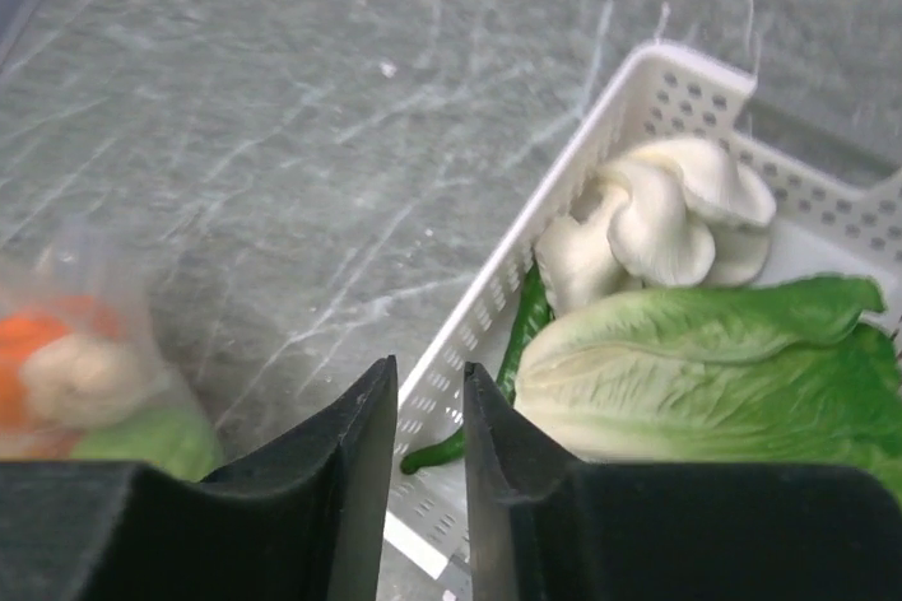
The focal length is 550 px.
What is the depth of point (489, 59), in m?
0.41
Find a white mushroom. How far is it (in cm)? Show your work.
Pixel: (659, 238)
Edge pixels: (610, 223), (702, 221)
Apparent size = sqrt((702 - 610)^2 + (223 - 221)^2) = 92 px
True size: about 4.9 cm
Depth = focal length * true size / apparent size = 550 * 4.9 / 92 = 29.3 cm
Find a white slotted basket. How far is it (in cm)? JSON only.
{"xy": [891, 229], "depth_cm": 30.3}
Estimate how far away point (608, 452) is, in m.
0.27
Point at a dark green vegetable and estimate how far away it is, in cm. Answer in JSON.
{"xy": [441, 452], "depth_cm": 33.0}
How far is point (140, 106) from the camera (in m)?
0.44
